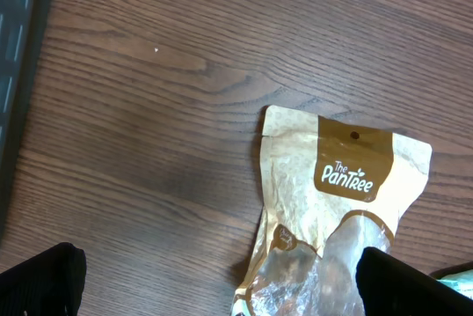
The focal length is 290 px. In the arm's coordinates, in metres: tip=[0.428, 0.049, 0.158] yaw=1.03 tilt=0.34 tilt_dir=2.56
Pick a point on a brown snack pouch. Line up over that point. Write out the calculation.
Brown snack pouch: at (344, 171)
Going straight down, the gripper lands at: (214, 175)
Error right in the picture ≈ 0.104 m
Error up in the picture ≈ 0.010 m
Picture right, in the arm's axes = (cos(yaw), sin(yaw)) = (cos(1.03), sin(1.03)) = (0.515, 0.857)
Picture up, in the arm's axes = (-sin(yaw), cos(yaw)) = (-0.857, 0.515)
Move = error right * picture right + error up * picture up = 0.104 * (0.515, 0.857) + 0.010 * (-0.857, 0.515) = (0.045, 0.094) m
New position = tip + move = (0.428, 0.049) + (0.045, 0.094) = (0.473, 0.143) m
Distance to move = sqrt(0.045^2 + 0.094^2) = 0.104 m
Lined up before the move (within 0.02 m)? 0.104 >= 0.02, so no
